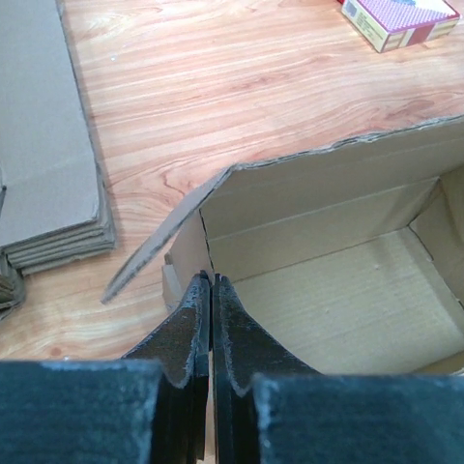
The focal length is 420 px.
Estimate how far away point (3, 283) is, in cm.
21.1
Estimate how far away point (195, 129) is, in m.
0.32
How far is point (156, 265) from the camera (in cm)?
25.9
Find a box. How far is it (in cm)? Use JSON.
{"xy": [398, 23], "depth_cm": 37.9}
